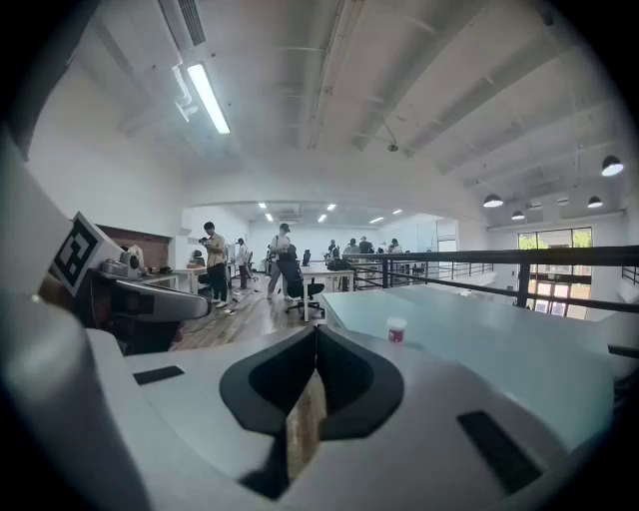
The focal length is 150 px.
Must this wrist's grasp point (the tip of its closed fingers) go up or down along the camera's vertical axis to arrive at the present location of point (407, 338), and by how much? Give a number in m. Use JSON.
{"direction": "down", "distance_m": 0.220}

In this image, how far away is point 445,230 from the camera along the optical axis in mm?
4541

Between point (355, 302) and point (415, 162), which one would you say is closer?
point (355, 302)

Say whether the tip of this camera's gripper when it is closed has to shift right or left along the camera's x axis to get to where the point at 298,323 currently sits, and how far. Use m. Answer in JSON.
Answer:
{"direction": "left", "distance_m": 0.322}

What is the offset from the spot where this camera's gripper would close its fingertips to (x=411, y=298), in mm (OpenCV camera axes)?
(546, 227, 674)

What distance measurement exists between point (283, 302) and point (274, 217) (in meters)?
3.45

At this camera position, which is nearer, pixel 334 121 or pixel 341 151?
pixel 334 121

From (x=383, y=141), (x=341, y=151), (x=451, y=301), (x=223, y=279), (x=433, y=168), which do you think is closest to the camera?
(x=451, y=301)

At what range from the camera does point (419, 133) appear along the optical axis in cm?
257.6

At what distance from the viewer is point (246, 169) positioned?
292.3 centimetres

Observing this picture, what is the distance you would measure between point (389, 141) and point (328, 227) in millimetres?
3709

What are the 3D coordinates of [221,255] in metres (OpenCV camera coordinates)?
(-1.951, 0.096, 2.670)

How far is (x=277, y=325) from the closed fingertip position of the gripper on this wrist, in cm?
228.9

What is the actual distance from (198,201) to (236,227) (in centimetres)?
291.0

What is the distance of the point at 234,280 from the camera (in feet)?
16.72

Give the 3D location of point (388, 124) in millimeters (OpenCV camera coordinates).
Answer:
(1447, -2663, 2434)

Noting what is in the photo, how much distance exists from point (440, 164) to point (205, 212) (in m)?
7.33

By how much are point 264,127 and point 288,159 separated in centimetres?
86.2

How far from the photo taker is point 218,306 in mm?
2477

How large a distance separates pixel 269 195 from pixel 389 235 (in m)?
4.72

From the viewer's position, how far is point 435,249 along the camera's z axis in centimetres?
453.8

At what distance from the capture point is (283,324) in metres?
2.08

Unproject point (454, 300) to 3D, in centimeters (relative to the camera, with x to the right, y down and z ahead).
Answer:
(74.9, 27.7, 64.8)

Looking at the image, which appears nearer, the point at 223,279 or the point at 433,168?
the point at 223,279

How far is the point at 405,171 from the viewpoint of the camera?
352.2 cm

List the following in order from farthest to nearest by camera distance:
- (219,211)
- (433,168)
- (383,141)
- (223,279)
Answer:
(219,211) → (433,168) → (223,279) → (383,141)

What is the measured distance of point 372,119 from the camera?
235.7 centimetres
